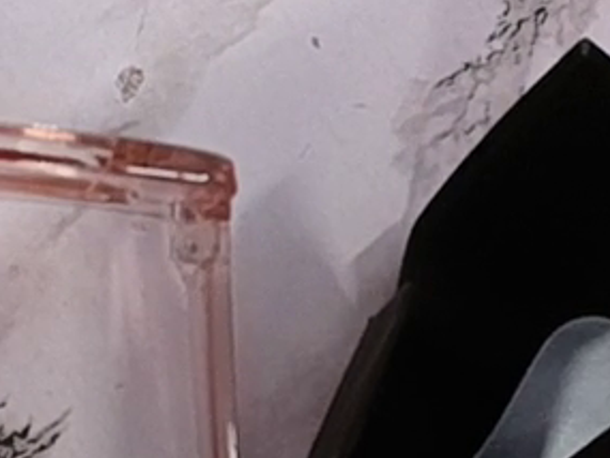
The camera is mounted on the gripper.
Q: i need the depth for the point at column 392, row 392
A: roughly 4 inches
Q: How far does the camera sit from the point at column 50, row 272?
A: roughly 4 inches
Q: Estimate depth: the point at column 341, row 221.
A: roughly 5 inches
